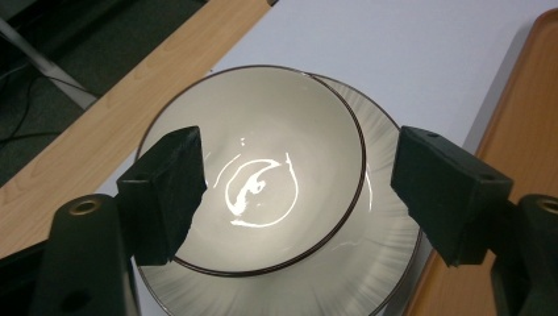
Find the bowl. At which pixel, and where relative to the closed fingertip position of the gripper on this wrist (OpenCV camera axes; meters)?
(263,178), offset (-0.021, 0.013, 0.097)

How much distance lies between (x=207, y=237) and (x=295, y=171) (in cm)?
7.5

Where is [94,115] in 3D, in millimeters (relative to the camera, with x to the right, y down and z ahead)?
(-192, -45, 294)

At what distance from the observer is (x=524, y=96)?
218mm

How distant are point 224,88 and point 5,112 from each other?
1.628m

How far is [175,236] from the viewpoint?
0.276ft

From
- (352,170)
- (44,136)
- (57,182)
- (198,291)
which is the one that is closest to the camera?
(352,170)

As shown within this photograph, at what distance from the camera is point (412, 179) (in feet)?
0.321

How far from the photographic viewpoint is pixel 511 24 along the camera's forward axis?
25.8cm

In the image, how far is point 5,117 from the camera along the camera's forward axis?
125.8cm

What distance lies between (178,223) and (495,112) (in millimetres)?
225

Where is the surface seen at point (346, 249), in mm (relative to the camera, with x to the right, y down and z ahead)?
(42, 57, 177)

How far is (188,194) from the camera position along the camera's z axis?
9.4 centimetres

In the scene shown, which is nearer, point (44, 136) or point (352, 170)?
point (352, 170)

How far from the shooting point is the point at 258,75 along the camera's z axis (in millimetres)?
171

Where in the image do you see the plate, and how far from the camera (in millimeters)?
(367,262), 168 millimeters

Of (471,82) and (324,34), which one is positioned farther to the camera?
(324,34)

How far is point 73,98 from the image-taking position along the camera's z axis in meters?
1.242

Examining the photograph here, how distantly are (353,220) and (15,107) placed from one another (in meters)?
1.677
